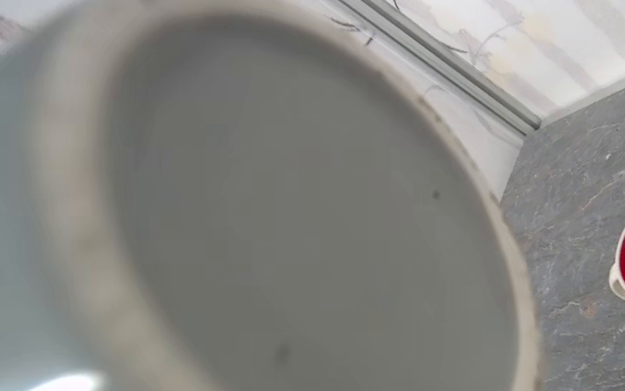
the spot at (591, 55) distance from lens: 58.6 centimeters
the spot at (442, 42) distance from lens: 74.3 centimeters
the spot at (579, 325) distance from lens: 41.5 centimeters
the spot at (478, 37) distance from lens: 68.7 centimeters
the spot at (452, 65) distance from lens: 75.0 centimeters
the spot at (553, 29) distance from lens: 59.5 centimeters
